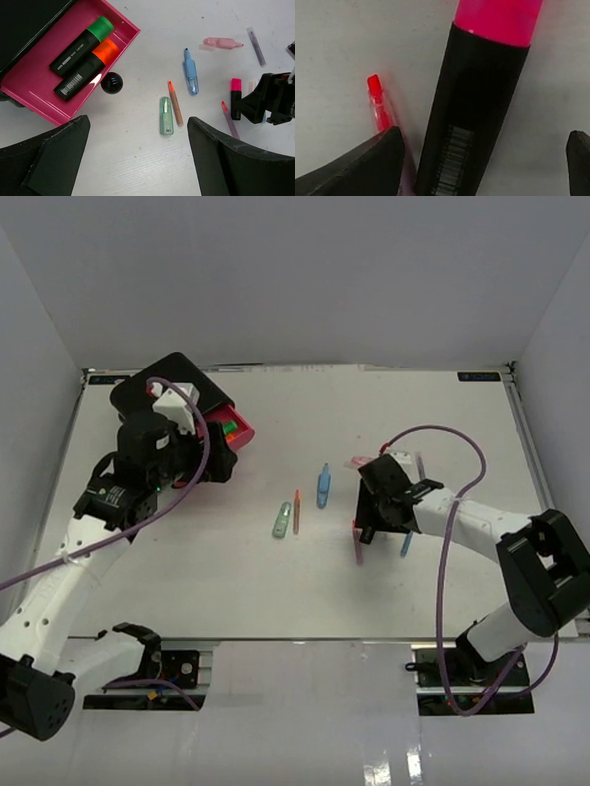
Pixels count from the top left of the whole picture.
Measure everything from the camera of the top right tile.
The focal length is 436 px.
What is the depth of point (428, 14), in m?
0.157
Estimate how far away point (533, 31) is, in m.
0.148
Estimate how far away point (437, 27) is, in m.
0.158
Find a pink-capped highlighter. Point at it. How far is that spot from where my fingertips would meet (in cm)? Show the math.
Where the fingertips would meet: pixel (484, 142), depth ≈ 14.9 cm
Pink-capped highlighter: pixel (481, 78), depth ≈ 14.8 cm
Ahead = object depth - fingertip depth = 14.8 - 14.9 = -0.1 cm
Right of the fingertips ≈ -0.1 cm
Down from the fingertips ≈ -2.2 cm
Total distance = √(ahead² + right² + down²) = √((-0.1)² + (-0.1)² + (-2.2)²) = 2.2 cm
